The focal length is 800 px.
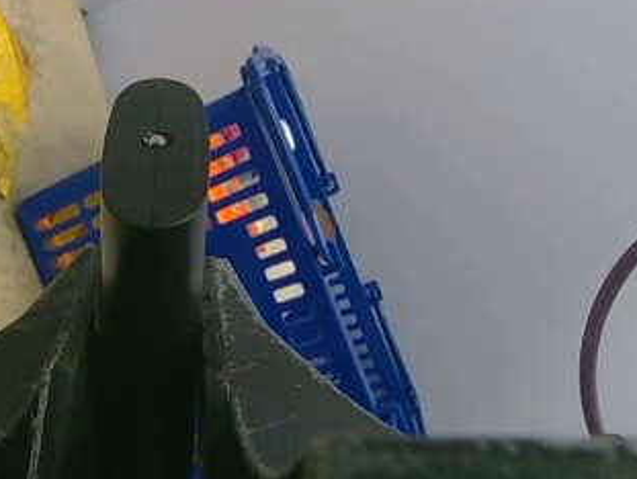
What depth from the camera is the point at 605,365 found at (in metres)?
0.829

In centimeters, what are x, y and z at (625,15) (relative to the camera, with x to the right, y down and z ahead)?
(31.7, -23.5, 86.0)

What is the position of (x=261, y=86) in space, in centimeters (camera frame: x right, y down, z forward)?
(-3.7, -9.7, 50.3)

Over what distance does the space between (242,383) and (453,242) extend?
0.784 metres

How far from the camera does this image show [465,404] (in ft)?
2.770

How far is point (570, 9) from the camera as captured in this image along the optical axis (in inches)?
34.21

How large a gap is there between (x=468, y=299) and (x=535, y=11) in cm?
31.7

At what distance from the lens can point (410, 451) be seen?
0.036 m

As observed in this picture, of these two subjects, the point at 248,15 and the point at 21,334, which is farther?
the point at 248,15

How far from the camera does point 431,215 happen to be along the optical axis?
0.868 m

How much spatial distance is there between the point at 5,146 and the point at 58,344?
1.546 ft

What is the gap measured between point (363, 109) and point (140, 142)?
80.2 centimetres

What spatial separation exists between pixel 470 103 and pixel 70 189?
480 mm

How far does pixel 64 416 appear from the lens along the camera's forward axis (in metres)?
0.093

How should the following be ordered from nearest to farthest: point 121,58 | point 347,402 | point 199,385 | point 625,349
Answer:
point 347,402 < point 199,385 < point 625,349 < point 121,58

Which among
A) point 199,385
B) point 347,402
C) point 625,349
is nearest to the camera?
point 347,402

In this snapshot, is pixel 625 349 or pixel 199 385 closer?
pixel 199 385

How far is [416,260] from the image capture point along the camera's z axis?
0.866 m

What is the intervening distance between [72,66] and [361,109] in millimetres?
319

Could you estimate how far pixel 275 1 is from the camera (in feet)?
3.026

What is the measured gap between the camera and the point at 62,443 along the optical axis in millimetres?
95

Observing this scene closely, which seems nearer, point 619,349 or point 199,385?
point 199,385

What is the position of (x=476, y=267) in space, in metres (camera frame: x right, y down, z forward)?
(0.158, 0.026, 0.857)
